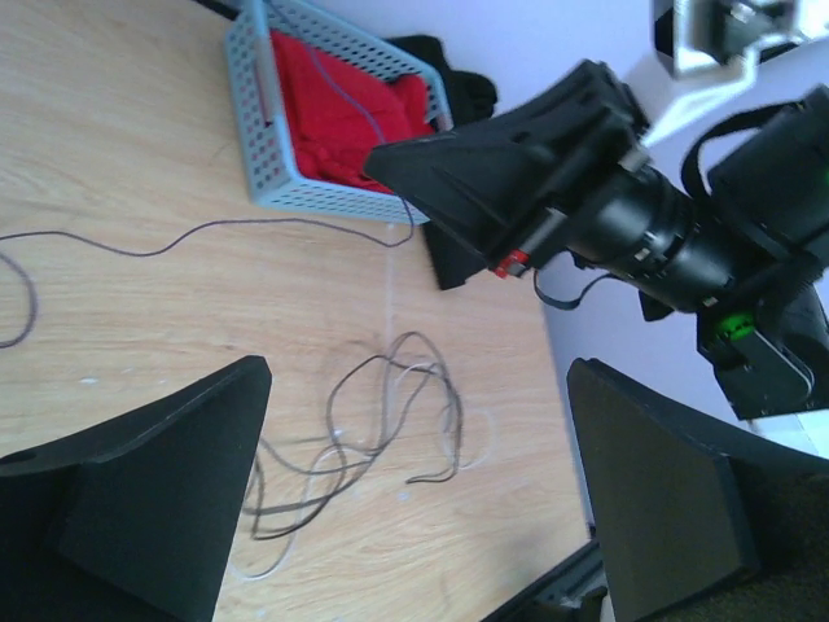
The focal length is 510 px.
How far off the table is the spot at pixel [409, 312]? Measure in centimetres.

0.0 cm

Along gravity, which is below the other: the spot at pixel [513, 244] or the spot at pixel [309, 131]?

The spot at pixel [309, 131]

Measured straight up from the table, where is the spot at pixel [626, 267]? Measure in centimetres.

33.5 cm

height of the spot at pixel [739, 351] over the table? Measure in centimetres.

37.0 cm

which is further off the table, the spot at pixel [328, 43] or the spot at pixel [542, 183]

The spot at pixel [542, 183]

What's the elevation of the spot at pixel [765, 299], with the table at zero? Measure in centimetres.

38.8 cm

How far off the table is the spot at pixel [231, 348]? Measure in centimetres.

0.0 cm

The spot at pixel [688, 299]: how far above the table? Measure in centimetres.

35.3 cm

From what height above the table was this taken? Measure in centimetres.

41.5 cm

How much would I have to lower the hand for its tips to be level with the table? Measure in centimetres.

31.2 cm

